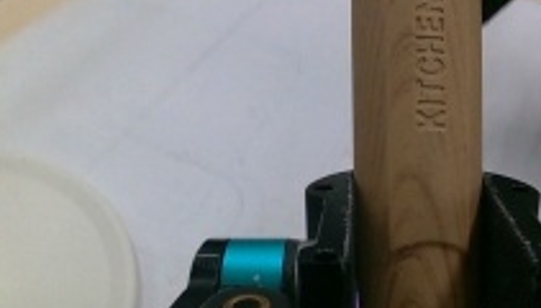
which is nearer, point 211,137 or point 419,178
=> Point 419,178.
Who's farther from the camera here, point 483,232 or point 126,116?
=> Point 126,116.
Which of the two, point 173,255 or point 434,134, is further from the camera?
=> Point 173,255.
